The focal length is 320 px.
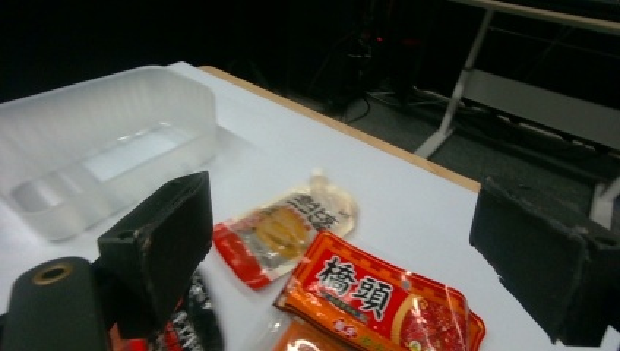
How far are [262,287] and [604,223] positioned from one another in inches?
61.25

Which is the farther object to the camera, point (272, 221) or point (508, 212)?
point (272, 221)

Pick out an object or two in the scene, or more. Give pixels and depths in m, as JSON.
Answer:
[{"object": "small orange-red packet", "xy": [366, 293], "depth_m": 0.282}]

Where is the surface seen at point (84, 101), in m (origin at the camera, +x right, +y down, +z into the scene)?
(-0.283, -0.092, 0.397)

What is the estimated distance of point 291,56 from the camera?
1632 millimetres

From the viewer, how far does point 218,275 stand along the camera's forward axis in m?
0.304

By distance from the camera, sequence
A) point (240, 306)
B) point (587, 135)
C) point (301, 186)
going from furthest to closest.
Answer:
point (587, 135) > point (301, 186) > point (240, 306)

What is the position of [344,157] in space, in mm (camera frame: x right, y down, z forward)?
(52, -26, 469)

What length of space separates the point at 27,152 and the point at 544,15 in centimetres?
120.5

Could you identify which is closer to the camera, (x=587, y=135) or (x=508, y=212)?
(x=508, y=212)

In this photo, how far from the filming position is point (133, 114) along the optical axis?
45.3 centimetres

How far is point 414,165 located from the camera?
0.470 meters

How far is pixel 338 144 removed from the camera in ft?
1.623

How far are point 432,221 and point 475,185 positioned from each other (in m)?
0.130

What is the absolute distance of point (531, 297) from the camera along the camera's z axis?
2.82 inches

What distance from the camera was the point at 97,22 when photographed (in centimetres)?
100.7

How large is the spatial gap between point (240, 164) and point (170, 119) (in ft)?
0.476

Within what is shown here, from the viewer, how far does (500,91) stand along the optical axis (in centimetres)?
150.7
